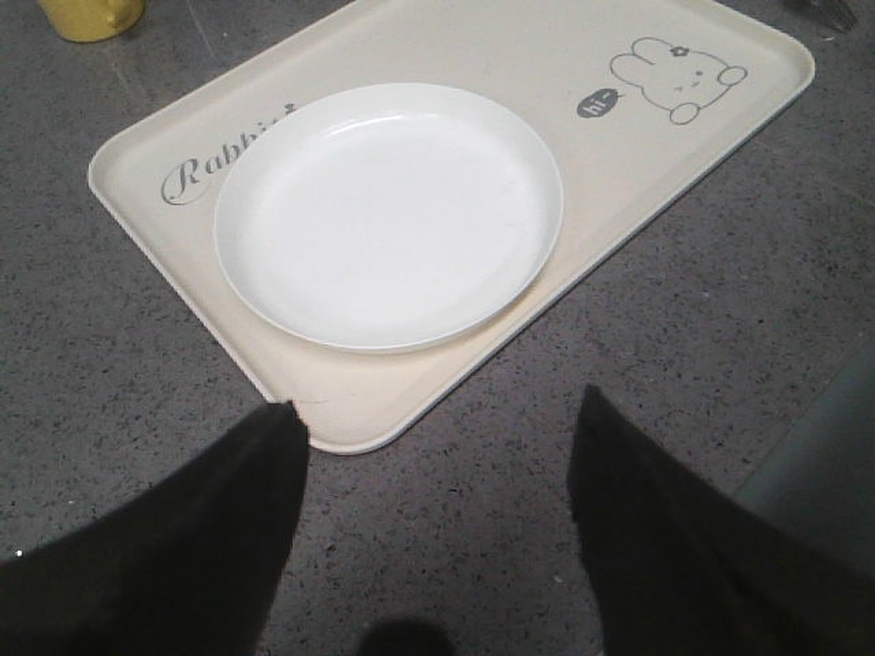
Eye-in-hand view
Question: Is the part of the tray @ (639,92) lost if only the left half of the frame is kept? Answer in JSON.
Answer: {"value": "yes"}

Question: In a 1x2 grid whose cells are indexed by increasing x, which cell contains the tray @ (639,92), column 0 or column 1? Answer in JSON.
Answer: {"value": "column 1"}

